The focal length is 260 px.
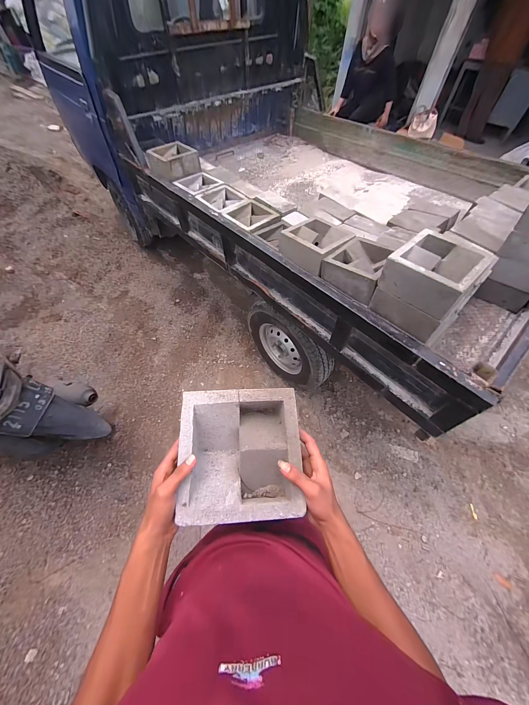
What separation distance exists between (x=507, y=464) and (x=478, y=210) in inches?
52.97

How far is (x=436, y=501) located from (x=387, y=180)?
194.3cm

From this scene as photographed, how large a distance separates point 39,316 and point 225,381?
1.50 meters

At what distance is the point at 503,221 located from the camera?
107.4 cm

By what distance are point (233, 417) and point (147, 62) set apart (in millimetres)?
1944

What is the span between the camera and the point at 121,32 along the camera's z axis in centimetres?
118.3

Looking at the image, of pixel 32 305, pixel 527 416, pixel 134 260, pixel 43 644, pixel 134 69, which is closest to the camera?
pixel 43 644

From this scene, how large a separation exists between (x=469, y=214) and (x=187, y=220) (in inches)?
52.85

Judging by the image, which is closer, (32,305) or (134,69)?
(134,69)

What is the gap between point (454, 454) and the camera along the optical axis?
1.45 meters

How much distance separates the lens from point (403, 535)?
4.050ft

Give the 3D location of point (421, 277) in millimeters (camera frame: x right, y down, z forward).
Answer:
(394, -189, 645)

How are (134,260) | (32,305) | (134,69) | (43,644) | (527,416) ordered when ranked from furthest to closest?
1. (134,260)
2. (32,305)
3. (527,416)
4. (134,69)
5. (43,644)

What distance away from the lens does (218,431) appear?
462 millimetres

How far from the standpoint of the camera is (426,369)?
2.477ft

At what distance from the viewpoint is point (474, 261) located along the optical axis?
2.188 feet

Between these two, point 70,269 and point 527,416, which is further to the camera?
point 70,269

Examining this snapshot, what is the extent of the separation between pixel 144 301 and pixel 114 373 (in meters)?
0.65

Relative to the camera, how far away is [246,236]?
1045mm

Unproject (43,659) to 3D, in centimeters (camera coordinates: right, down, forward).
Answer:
(-82.9, 115.1, 96.2)

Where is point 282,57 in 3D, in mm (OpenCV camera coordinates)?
(120, -1955, 1701)

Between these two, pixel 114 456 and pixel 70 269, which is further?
pixel 70 269

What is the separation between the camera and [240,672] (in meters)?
0.20
